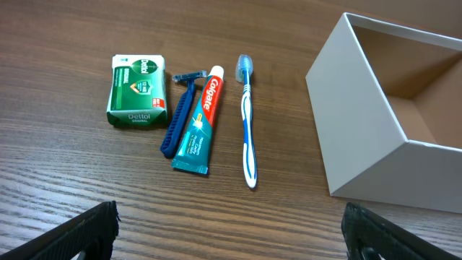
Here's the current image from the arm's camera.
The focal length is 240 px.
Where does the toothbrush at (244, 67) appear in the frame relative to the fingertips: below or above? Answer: above
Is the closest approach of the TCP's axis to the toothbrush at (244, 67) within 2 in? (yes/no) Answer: yes
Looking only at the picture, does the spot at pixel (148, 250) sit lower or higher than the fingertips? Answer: lower
